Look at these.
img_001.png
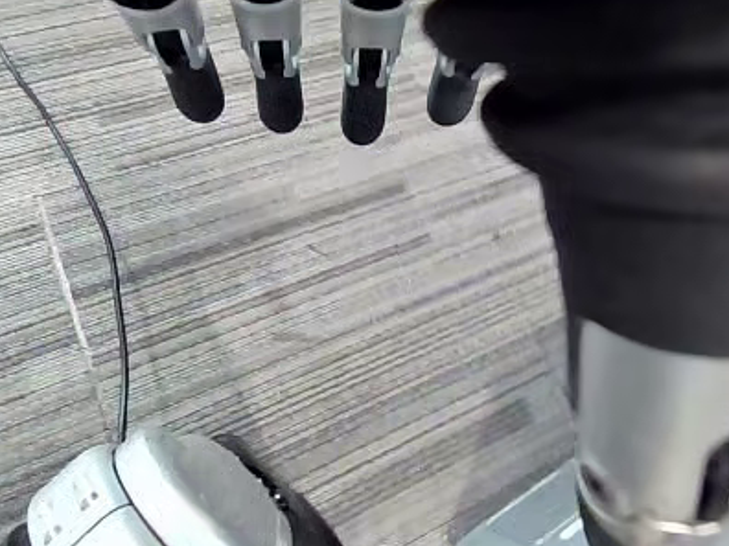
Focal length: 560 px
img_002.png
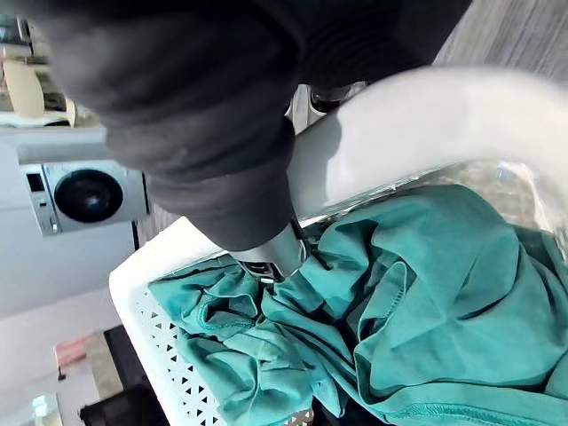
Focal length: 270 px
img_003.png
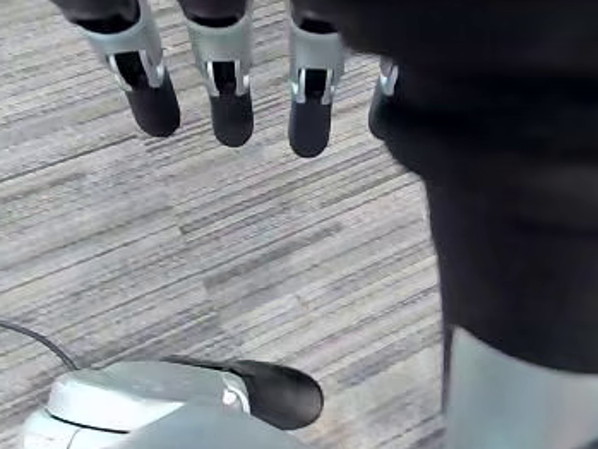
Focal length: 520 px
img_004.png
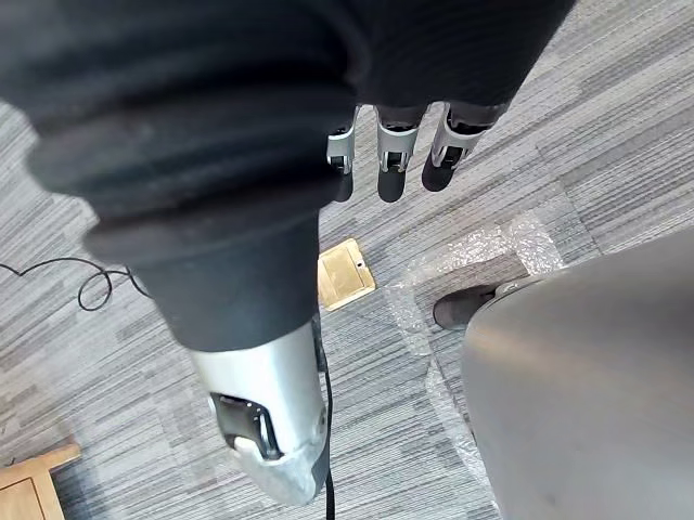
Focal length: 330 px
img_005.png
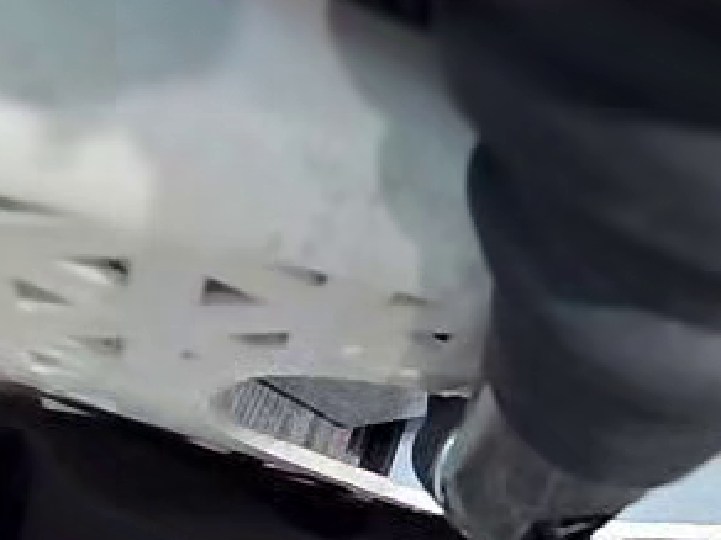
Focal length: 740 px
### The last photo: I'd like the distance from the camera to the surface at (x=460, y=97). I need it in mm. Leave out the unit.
63

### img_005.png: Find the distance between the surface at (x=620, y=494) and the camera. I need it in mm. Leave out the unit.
89

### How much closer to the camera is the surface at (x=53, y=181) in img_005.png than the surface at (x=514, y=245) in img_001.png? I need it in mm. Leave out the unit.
627

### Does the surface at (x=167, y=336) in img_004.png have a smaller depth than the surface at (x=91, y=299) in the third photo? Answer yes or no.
no

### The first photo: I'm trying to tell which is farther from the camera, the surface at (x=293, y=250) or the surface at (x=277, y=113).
surface at (x=293, y=250)

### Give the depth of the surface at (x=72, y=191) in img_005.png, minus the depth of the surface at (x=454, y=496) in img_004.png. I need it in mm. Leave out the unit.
-508

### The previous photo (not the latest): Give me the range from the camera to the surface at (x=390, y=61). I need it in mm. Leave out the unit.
62

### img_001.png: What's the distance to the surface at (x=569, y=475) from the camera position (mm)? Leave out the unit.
590

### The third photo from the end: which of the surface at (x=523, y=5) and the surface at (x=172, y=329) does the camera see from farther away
surface at (x=172, y=329)

